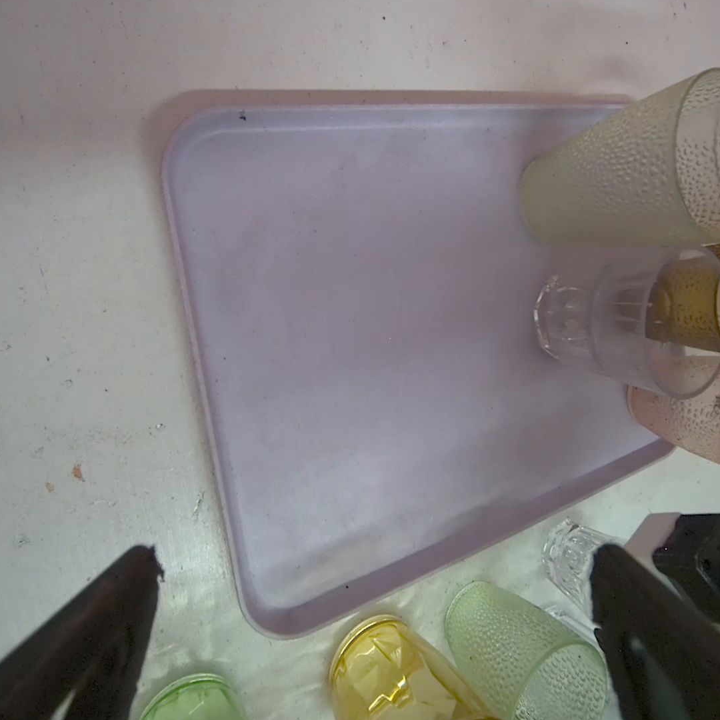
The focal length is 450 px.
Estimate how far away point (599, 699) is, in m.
0.256
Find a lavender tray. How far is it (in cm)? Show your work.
Location: (353, 343)
Edges: (388, 99), (470, 554)
Size in the image = √((470 - 388)² + (554 - 99)²) = 462 px
Physical size ≈ 27.6 cm
Distance from the camera = focal length · physical size / size in the image = 450 · 27.6 / 462 = 26.9 cm
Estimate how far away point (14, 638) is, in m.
0.206
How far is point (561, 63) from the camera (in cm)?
32.6
